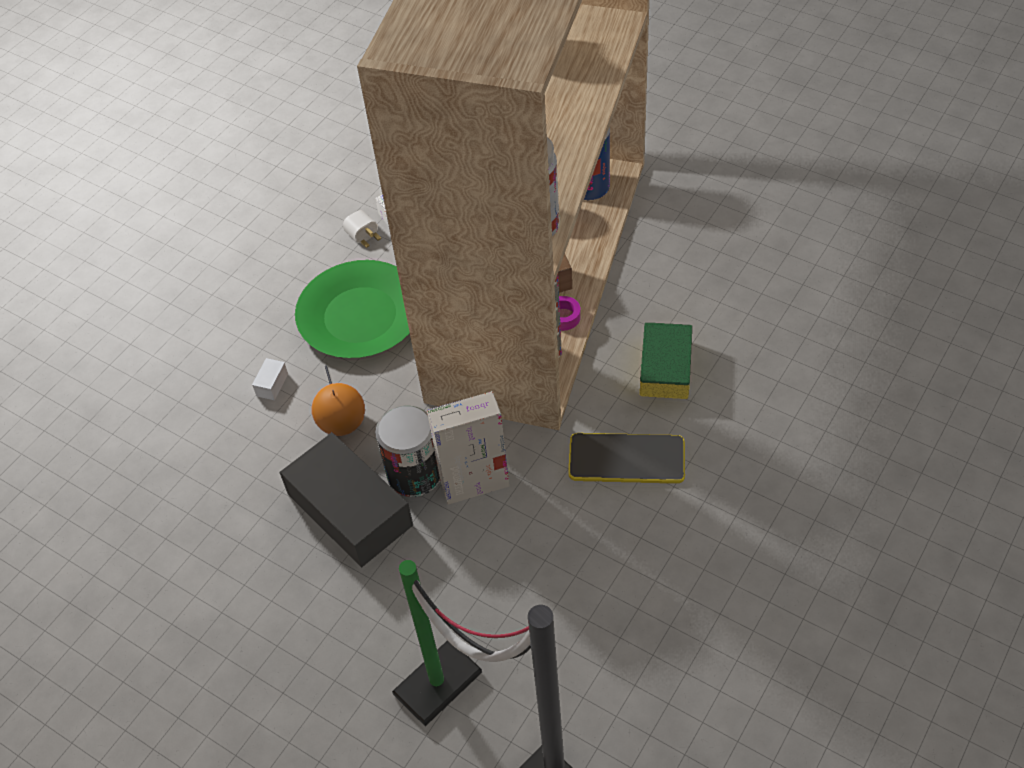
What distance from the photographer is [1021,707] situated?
56.62 inches

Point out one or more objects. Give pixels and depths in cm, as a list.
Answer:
- can [408,451]: 157.0 cm
- box [347,499]: 159.4 cm

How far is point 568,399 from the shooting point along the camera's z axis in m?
1.734

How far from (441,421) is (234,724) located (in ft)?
1.410

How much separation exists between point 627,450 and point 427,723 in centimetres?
44.5

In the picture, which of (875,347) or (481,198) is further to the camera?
(875,347)

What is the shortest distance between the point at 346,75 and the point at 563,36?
3.159 ft

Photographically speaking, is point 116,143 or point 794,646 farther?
point 116,143

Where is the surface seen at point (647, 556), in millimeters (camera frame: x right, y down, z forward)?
(169, 216, 1583)

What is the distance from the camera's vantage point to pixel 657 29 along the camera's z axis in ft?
7.214

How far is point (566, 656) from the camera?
1509mm

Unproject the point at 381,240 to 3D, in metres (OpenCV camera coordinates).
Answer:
(-0.200, -0.220, 1.937)

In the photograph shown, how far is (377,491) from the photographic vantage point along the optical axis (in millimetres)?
1598

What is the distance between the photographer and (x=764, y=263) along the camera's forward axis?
1862 millimetres

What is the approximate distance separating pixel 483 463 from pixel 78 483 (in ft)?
1.830

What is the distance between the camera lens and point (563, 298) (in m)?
1.803

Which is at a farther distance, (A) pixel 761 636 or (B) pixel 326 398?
(B) pixel 326 398

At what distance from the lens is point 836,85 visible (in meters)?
2.085
